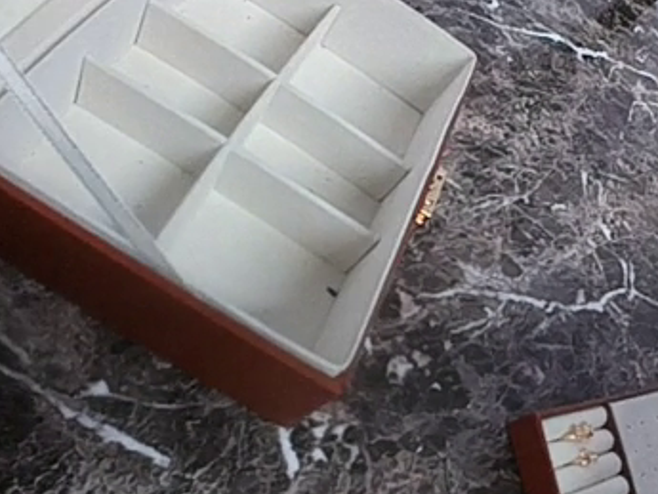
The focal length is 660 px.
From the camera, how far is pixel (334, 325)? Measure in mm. About 282mm
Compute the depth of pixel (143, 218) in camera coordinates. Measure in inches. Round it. About 11in
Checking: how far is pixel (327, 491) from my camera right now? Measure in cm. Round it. About 27cm
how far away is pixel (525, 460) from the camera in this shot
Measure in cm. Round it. About 31cm
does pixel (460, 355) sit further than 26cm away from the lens Yes
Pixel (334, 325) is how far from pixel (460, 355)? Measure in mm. About 89mm
